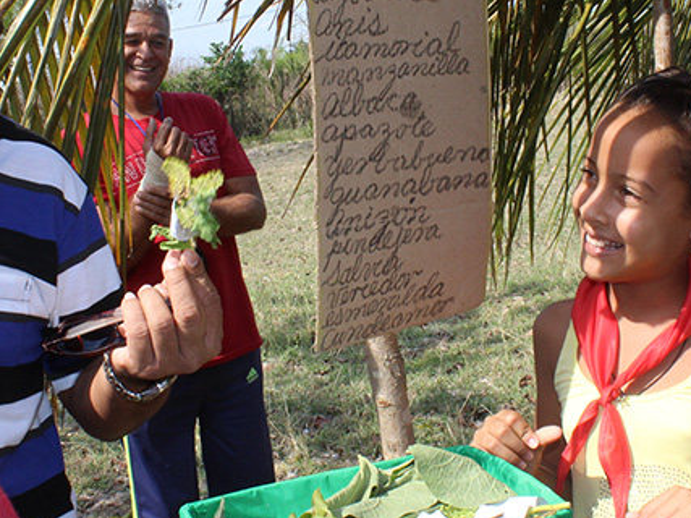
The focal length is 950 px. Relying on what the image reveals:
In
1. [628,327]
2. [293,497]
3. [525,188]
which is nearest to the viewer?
[293,497]

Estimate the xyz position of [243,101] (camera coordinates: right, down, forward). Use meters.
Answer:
(-2.41, -3.73, 22.21)

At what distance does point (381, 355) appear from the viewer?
7.12 ft

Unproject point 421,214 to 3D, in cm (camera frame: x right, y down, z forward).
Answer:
(12, -7, 154)

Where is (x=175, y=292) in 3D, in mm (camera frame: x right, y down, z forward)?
(-222, 42, 1248)

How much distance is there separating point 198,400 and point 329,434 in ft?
5.23

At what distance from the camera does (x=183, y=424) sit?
2.83 metres

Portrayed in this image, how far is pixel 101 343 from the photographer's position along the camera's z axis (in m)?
1.44

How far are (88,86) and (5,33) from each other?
0.19 m

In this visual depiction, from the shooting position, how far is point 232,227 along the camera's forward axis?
272 cm

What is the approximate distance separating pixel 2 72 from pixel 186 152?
0.34 m

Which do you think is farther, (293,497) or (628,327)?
(628,327)

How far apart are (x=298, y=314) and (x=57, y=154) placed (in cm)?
482

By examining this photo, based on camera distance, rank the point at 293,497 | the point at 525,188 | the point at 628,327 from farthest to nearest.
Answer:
the point at 525,188, the point at 628,327, the point at 293,497

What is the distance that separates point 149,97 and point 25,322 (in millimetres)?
1599

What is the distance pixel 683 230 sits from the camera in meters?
1.63

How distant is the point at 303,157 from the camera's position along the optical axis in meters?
16.9

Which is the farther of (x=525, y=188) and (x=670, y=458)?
(x=525, y=188)

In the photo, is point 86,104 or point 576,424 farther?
point 86,104

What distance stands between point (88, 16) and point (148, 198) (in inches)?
25.1

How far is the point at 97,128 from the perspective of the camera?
168 cm

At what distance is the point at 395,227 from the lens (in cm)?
150

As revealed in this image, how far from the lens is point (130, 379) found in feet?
4.54
